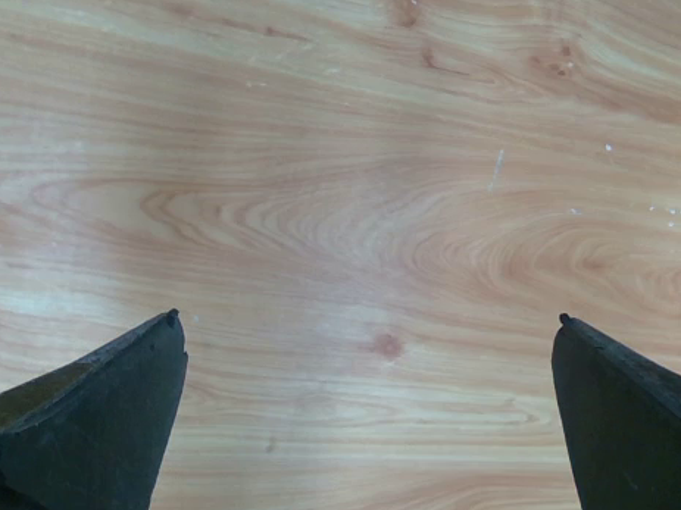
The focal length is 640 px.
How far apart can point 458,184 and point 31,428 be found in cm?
26.1

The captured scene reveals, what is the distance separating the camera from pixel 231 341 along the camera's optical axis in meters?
0.297

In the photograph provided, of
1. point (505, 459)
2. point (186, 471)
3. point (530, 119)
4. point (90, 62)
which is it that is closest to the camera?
point (90, 62)

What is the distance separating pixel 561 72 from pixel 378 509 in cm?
24.8

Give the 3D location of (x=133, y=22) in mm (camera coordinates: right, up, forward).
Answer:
(-84, 95, 263)

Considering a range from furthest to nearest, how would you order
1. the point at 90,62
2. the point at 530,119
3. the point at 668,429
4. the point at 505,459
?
the point at 505,459 → the point at 530,119 → the point at 90,62 → the point at 668,429

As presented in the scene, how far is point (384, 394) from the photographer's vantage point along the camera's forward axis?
1.067ft

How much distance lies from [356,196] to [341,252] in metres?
0.028

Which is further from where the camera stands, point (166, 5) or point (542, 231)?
point (542, 231)

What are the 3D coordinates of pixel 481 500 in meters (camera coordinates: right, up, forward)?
(0.080, -0.138, 0.354)

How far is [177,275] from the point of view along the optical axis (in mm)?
285

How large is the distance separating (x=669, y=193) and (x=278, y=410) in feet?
0.827

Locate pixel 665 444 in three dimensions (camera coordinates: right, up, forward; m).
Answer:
(0.047, -0.028, 0.090)

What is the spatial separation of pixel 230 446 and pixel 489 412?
5.49 inches

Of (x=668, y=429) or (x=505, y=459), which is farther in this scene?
(x=505, y=459)

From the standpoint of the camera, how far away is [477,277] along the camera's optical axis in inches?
12.97

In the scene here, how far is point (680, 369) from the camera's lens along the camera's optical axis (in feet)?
1.253

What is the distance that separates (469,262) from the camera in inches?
12.87

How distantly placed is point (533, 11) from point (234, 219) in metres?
0.182

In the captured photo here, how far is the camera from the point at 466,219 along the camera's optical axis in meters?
0.323

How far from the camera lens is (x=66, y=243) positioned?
10.64 inches

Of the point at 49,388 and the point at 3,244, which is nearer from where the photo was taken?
the point at 49,388

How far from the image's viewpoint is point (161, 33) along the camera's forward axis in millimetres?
267
